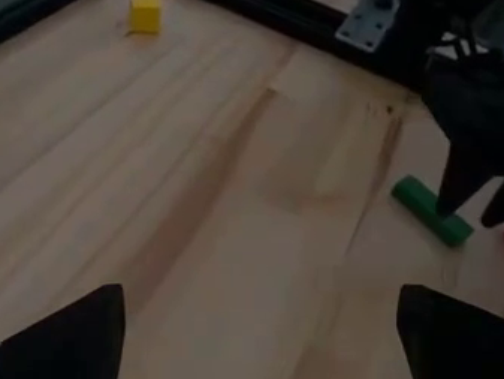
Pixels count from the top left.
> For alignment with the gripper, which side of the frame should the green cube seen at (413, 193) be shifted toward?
left
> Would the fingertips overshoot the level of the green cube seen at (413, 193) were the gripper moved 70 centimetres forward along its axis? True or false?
true
